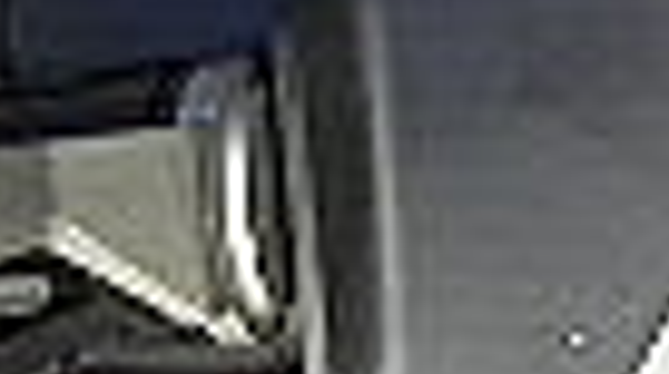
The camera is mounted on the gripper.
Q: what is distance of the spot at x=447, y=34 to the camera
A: 39.0 centimetres
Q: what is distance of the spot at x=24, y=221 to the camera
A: 24.5 centimetres
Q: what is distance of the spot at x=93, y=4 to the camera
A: 46.1 centimetres
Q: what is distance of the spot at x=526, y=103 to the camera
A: 38.6 centimetres
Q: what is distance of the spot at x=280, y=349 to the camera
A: 40.6 centimetres
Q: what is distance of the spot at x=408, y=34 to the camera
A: 39.2 centimetres
